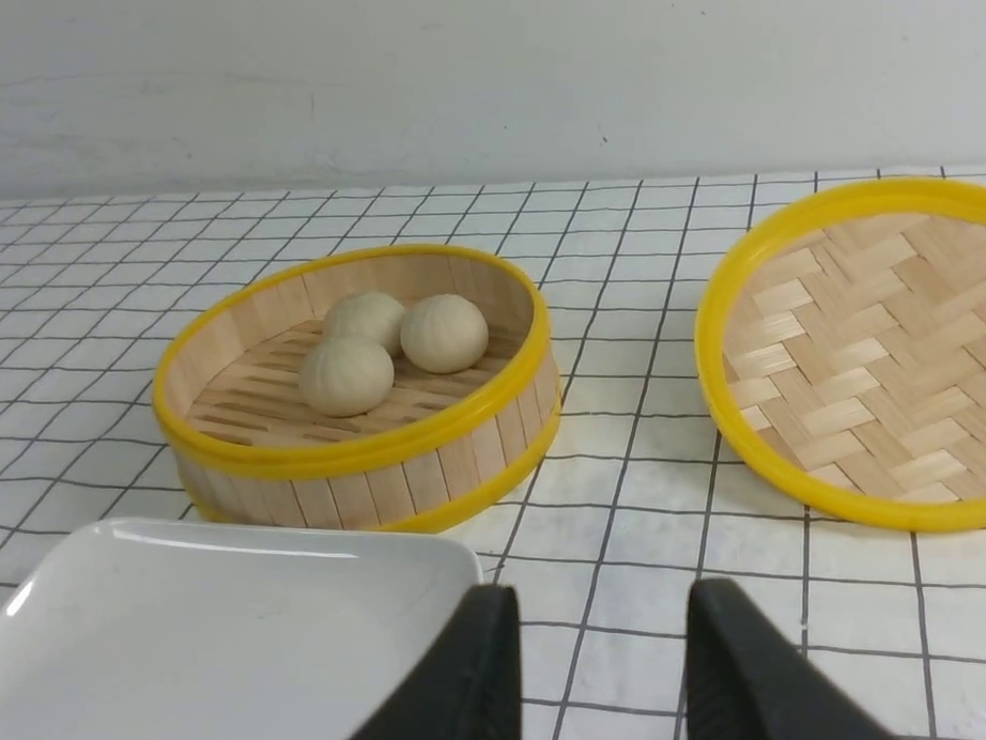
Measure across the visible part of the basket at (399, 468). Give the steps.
Physical span ≈ 22.3 cm
Edge pixels: (154, 388), (558, 388)
Apparent span = 558 - 154 = 404 px
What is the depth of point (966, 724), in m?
0.369
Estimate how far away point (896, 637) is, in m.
0.405
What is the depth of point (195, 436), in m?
0.486
